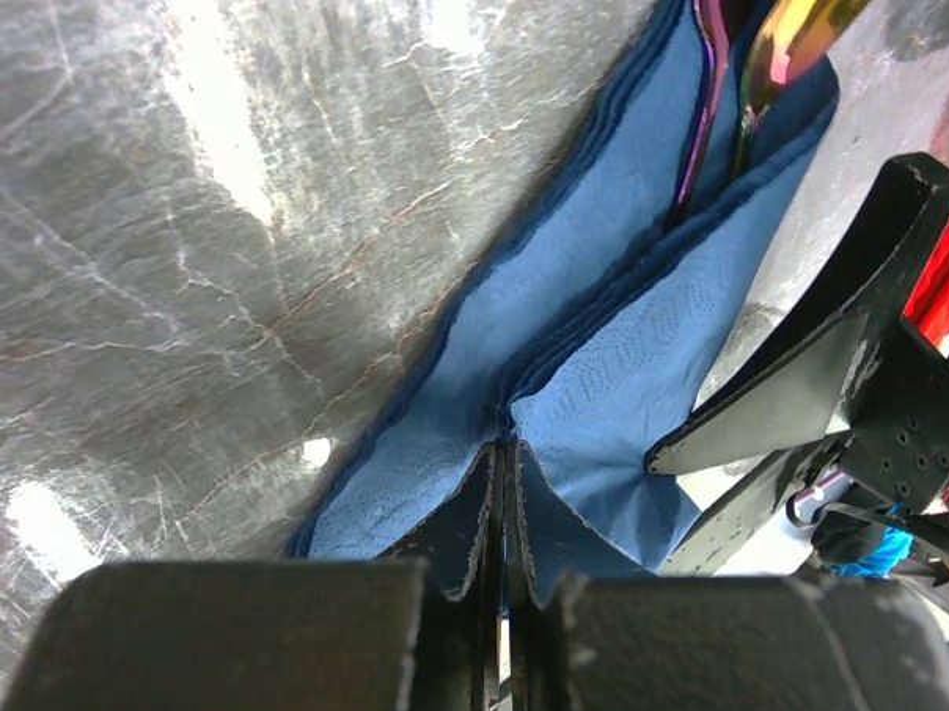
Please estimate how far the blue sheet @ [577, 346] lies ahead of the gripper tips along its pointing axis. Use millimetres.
Looks like 18 mm.

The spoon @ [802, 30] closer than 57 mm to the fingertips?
no

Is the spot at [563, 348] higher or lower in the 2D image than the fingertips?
In the 2D image, the spot at [563, 348] appears higher than the fingertips.

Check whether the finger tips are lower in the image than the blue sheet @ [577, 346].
Yes.

